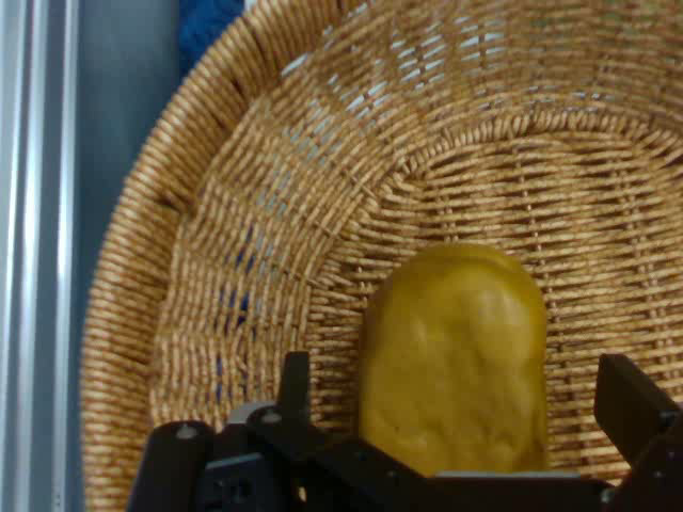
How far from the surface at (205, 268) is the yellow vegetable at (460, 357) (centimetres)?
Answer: 11.2 centimetres
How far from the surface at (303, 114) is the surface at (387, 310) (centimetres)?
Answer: 9.6 centimetres
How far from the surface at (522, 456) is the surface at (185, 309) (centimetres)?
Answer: 13.4 centimetres
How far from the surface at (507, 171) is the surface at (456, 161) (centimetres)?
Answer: 2.0 centimetres
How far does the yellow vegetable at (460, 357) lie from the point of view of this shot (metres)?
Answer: 0.185 metres
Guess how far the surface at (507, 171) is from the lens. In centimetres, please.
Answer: 24.5 centimetres
